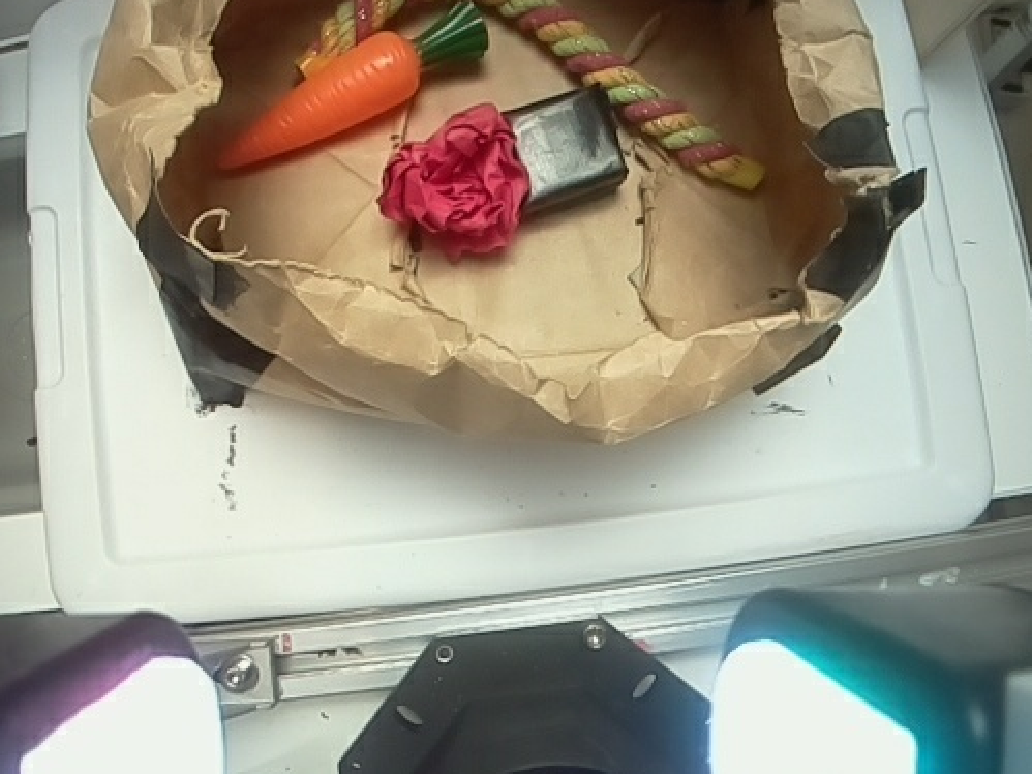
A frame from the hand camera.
Split the photo with one vertical cut so the orange toy carrot and the white lid land in different parts: is the orange toy carrot in the right or left part?
Answer: Left
Would the test x < width / 2 evaluate to true for the orange toy carrot?
Answer: Yes
If the gripper ignored the item closer to the image's bottom edge, which of the white lid or the red paper ball would it pick?
Answer: The red paper ball
If this photo were flipped upside down, would the orange toy carrot appear above the white lid?
Answer: No
